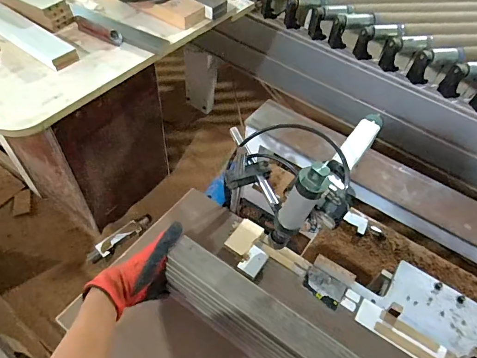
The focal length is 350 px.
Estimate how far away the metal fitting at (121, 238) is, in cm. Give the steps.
Edges: (87, 261), (151, 217)
Physical size: about 34.7 cm
Size in the image = sqrt((151 - 87)^2 + (261 - 217)^2) = 78 px
Depth = focal length * physical size / size in the image = 350 * 34.7 / 78 = 155.7 cm
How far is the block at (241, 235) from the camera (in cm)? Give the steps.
Edges: (255, 223), (233, 251)
Physical size: about 7.5 cm
Size in the image = sqrt((255 - 233)^2 + (251 - 223)^2) = 36 px
Depth = focal length * physical size / size in the image = 350 * 7.5 / 36 = 72.9 cm
